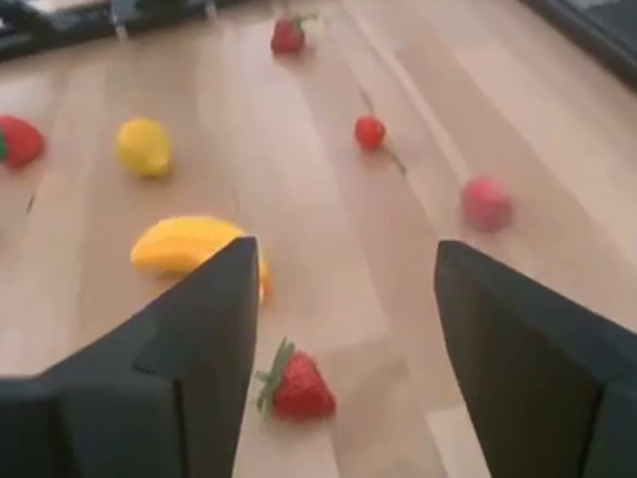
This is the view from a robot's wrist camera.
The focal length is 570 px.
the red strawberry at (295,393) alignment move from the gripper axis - 1.1 cm to the left; 13.5 cm down
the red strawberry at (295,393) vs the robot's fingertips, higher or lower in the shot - lower
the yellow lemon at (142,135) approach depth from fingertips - 32.6 cm
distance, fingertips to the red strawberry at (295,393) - 18.3 cm
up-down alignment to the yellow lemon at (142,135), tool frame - 6.5 cm down
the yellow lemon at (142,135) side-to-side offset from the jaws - 13.0 cm to the left
